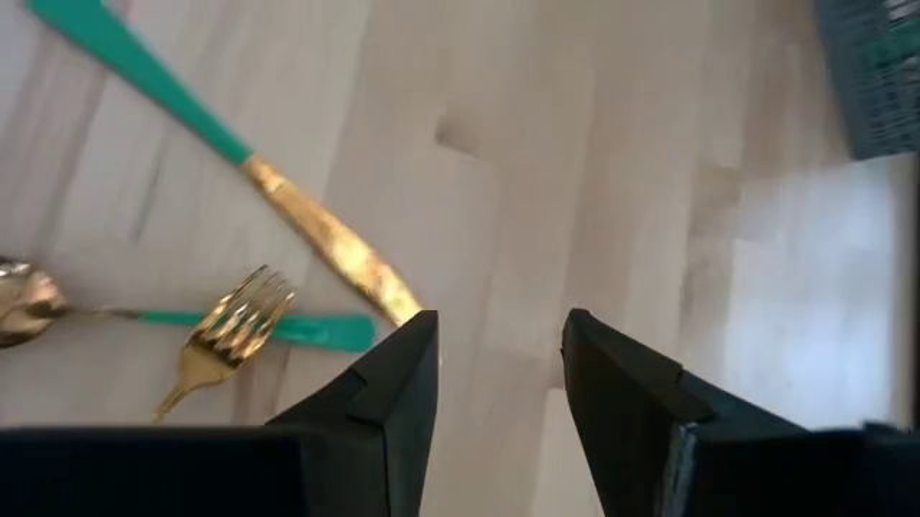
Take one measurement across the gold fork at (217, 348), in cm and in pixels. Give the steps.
Physical span ≈ 2.3 cm
Opposite edges: (196, 327), (237, 368)
Apparent span = √((237 − 196)² + (368 − 327)²) = 58 px
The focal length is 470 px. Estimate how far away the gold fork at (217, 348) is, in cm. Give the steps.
Depth = focal length × physical span ÷ apparent span = 470 × 2.3 ÷ 58 = 18.6 cm
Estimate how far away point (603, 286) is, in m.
0.281
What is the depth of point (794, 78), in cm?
37.8
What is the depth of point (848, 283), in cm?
38.7
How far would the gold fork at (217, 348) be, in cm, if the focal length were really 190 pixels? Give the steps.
Depth = focal length × physical span ÷ apparent span = 190 × 2.3 ÷ 58 = 7.5 cm
